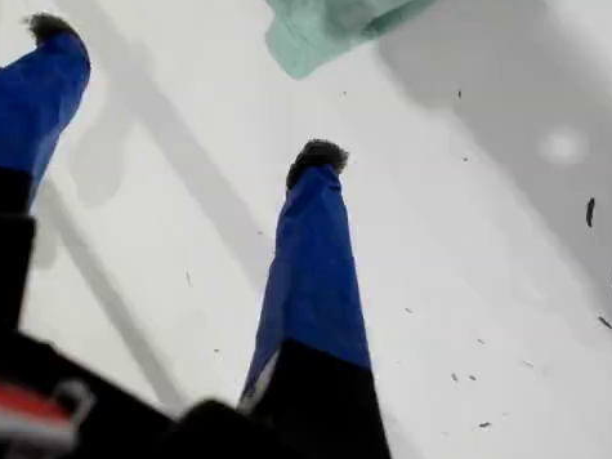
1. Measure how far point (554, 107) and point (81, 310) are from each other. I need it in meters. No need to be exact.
Approximately 0.38 m
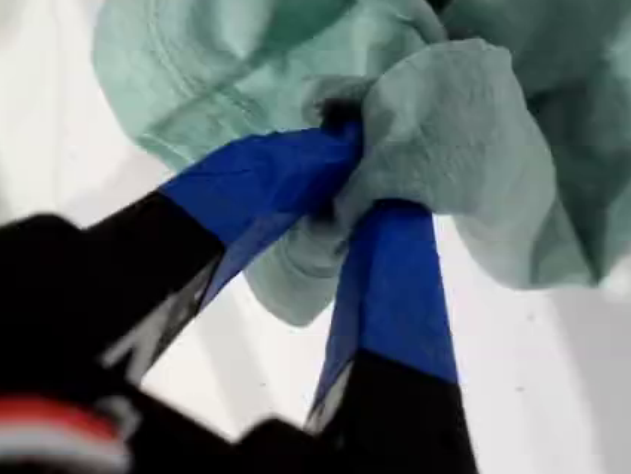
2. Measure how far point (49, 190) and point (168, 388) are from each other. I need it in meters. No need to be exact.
Approximately 0.13 m
